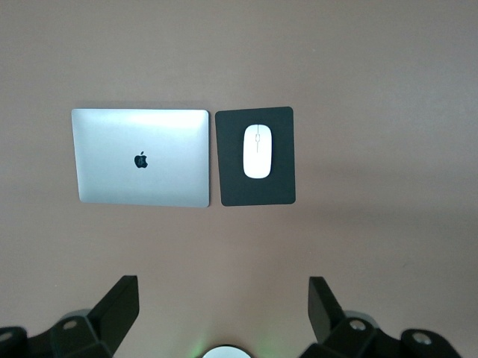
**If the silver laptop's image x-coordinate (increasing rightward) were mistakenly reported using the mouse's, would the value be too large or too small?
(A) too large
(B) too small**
A

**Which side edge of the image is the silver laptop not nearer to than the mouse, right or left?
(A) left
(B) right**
B

